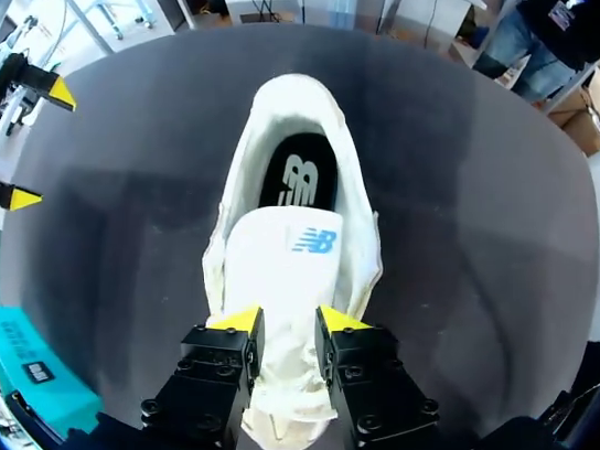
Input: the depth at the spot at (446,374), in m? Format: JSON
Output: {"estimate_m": 0.181}
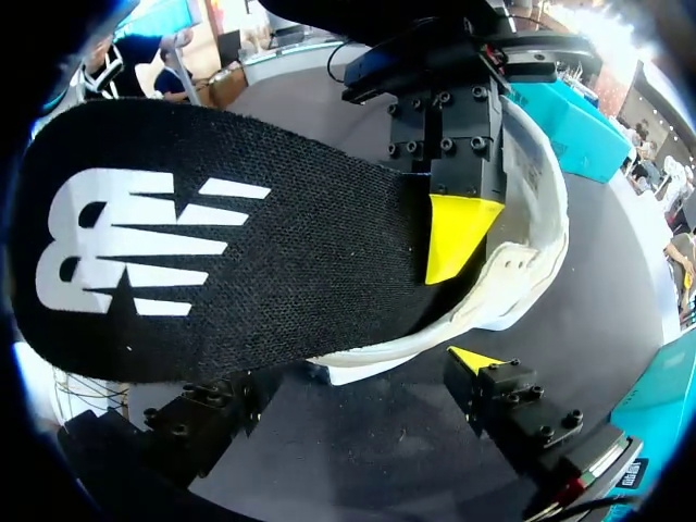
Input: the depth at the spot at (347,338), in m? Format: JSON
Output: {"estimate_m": 0.071}
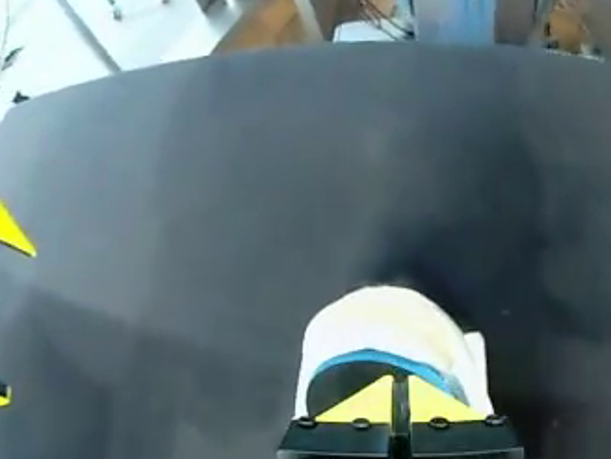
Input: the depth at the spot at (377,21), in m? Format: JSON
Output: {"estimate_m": 0.961}
